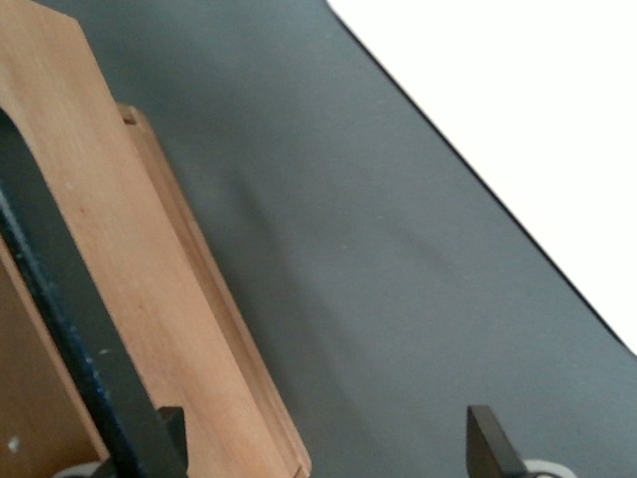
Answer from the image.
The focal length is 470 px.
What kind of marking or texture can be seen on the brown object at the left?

A faint wood grain

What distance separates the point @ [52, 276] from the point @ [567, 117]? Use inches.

~12.5 inches

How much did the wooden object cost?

The photo doesn't show what it cost, so I can't tell.

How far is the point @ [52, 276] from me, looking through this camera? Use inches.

~3.7 inches

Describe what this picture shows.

A close view from above of a dark grey surface, with a wooden object and a black bar on the left, a bright white area at the upper right, and dark gripper fingers at the bottom edge.

